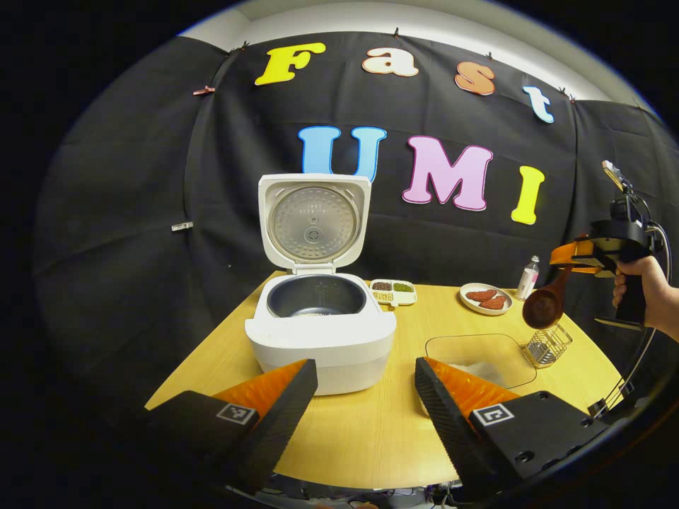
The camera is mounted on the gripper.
Question: Tell me the distance from the viewpoint to the surface at [374, 366]. (Unit: inches) Leave out the unit.
Answer: 12.7

Question: Tell me the distance from the viewpoint to the surface at [393, 275]. (Unit: inches) Leave out the unit.
Answer: 36.5

Question: Depth to the surface at [346, 178], please. (Unit: inches) Leave out the unit.
Answer: 18.4

Question: Where along the depth axis is the surface at [409, 246], counting from the camera? (Unit: inches) Leave out the unit.
Answer: 34.6

Question: How much extra depth does the surface at [276, 155] have over the surface at [404, 338]? (Unit: inches) Leave out the unit.
Answer: 12.0

Question: How far would I have to move to get from the surface at [404, 338] to the surface at [416, 326] in a straight line? (Unit: inches) Leave out the unit.
Answer: 2.8

